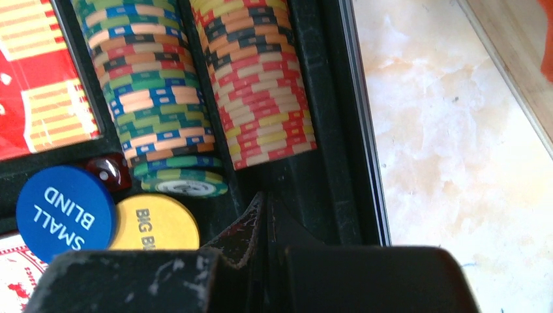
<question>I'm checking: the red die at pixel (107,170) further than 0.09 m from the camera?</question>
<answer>yep</answer>
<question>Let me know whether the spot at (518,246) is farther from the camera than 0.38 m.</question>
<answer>nope</answer>
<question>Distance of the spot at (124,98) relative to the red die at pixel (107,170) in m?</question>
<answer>0.045 m</answer>
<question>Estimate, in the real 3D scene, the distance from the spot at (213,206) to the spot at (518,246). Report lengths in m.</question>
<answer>0.194 m</answer>
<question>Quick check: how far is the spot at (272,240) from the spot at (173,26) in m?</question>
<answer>0.091 m</answer>
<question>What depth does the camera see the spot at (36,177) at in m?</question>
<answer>0.128 m</answer>
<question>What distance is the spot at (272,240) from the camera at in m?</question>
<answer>0.083 m</answer>
